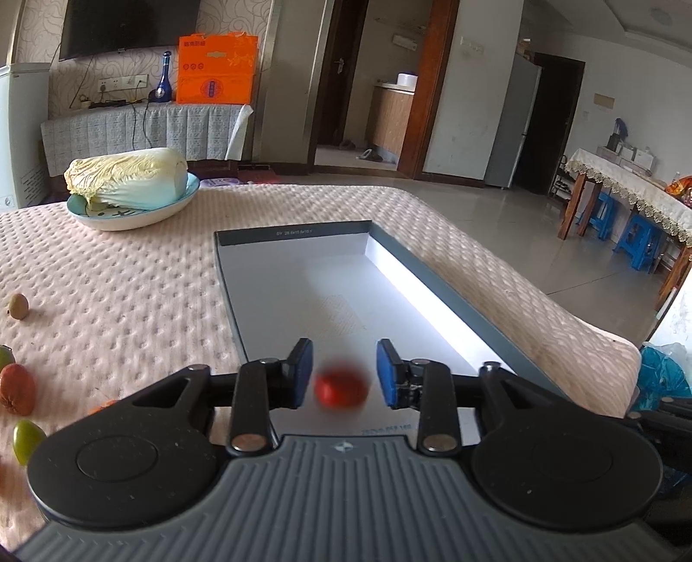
[request] Quick one: depth of the surface at column 462, row 221?
[reply] ~2.05m
[request] In this picture, how far from the camera is the surface at column 512, row 52?
[reply] ~2.21m
[request] Estimate the real-world distance between the surface at column 607, row 318 and the surface at column 462, row 221.
[reply] ~1.15m
[request] Tell me which of the surface at column 217, row 116 and the surface at column 392, row 96 is more distant from the lens.
[reply] the surface at column 392, row 96
[request] What's the range from the camera to the surface at column 459, row 259?
[reply] ~0.41m
[request] Range to the surface at column 431, row 226?
[reply] ~0.49m
[request] What's the z-distance of the surface at column 607, row 318 from the camera?
[reply] ~1.33m
